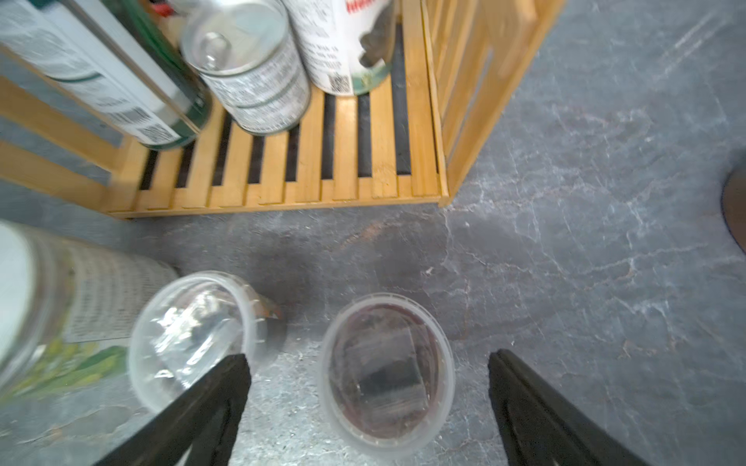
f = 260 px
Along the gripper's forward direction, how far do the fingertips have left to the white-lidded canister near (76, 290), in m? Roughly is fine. 0.04
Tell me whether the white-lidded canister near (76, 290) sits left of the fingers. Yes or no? yes
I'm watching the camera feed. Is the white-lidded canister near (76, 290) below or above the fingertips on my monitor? above
